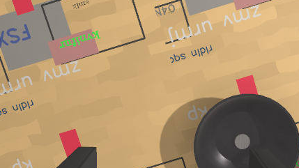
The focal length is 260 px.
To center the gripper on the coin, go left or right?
right
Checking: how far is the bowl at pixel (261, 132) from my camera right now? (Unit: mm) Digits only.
349
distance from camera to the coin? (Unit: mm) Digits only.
348
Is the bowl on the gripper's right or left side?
right
